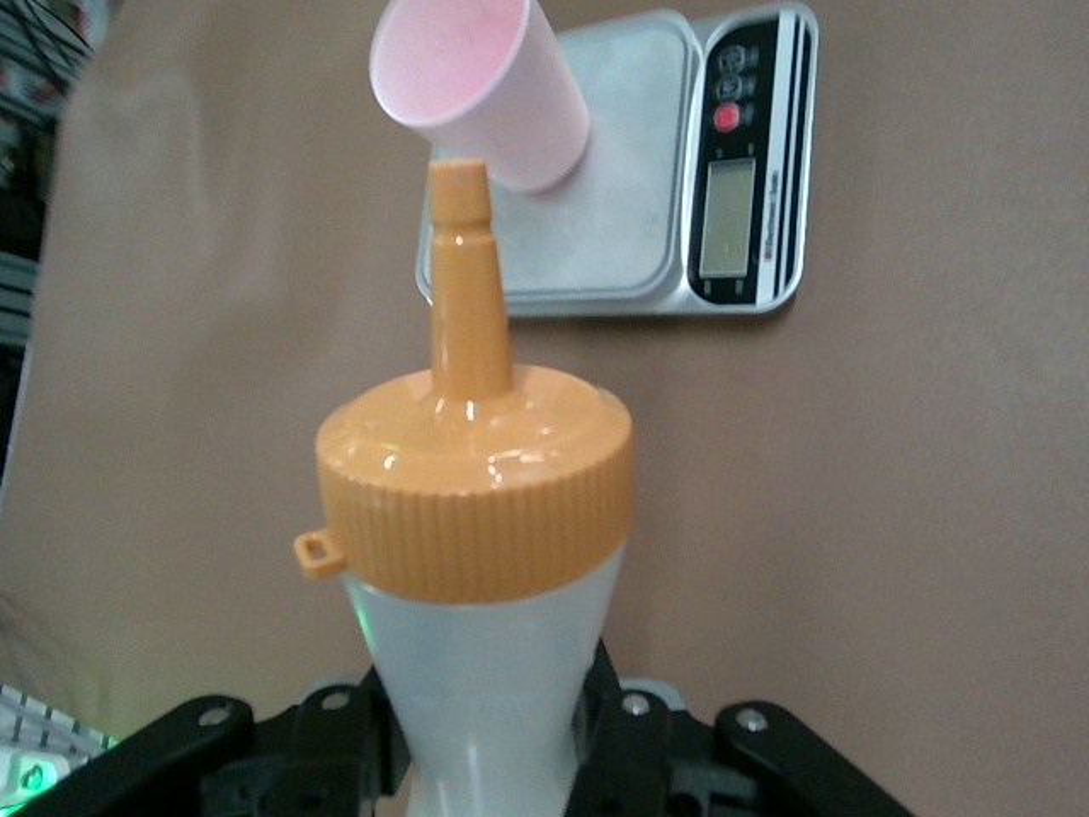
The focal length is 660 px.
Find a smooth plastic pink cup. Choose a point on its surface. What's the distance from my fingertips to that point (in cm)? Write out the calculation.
Where the fingertips would meet: pixel (505, 651), depth ≈ 16.4 cm
Smooth plastic pink cup: pixel (470, 72), depth ≈ 27.1 cm
Forward = object depth - fingertip depth = 27.1 - 16.4 = 10.7 cm
Right of the fingertips ≈ -2.2 cm
Down from the fingertips ≈ -20.0 cm
Total distance = √(forward² + right² + down²) = √(10.7² + (-2.2)² + (-20.0)²) = 22.8 cm
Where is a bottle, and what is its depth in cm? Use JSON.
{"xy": [473, 477], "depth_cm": 8.5}
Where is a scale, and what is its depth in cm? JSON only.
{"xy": [678, 213], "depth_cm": 30.4}
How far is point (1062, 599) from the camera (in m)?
0.247
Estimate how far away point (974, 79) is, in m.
0.286
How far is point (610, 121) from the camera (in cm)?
32.4
